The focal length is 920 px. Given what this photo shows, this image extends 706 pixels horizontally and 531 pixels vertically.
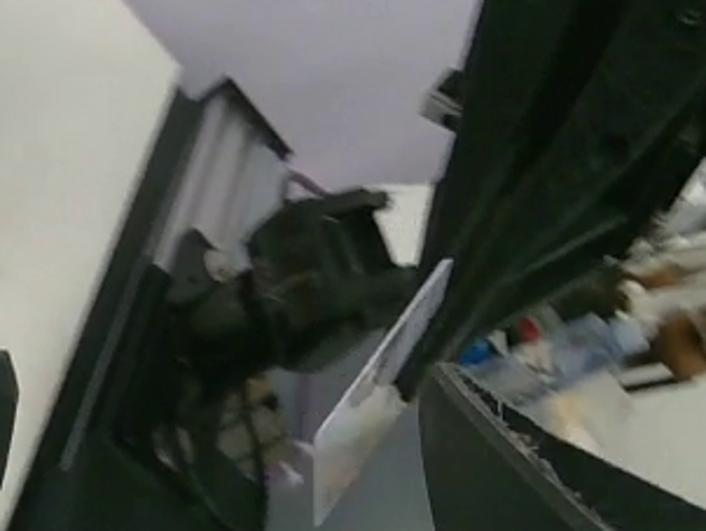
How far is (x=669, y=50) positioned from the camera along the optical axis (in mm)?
210

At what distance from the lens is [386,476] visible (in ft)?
2.387

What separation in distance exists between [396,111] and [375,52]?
5.7cm

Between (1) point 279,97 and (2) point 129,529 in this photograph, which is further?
(1) point 279,97

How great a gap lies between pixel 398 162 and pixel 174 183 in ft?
0.823

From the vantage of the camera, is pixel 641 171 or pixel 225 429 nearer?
pixel 641 171

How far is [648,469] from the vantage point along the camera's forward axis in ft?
8.863

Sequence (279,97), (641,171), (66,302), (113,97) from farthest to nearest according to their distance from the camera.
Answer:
(279,97)
(113,97)
(66,302)
(641,171)

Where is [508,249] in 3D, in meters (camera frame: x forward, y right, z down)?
(0.231, 0.037, -0.004)

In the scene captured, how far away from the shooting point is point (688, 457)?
2681 mm

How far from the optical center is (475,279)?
0.233 metres

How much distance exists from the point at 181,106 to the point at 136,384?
28.5 centimetres

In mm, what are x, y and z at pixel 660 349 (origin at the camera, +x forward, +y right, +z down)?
(1600, 507, 141)

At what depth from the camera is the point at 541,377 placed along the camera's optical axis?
91.4cm

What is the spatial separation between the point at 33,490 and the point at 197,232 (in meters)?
0.256

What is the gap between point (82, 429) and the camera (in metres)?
0.461

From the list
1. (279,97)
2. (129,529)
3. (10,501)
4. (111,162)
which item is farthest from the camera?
(279,97)

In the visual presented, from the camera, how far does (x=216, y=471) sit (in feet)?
1.731

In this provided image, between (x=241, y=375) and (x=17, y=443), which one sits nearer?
(x=17, y=443)

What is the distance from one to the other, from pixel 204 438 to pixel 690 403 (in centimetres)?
251.4

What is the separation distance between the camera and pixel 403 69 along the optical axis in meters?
0.778

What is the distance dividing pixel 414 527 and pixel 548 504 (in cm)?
66.9

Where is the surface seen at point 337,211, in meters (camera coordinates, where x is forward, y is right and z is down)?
(0.493, -0.009, -0.029)
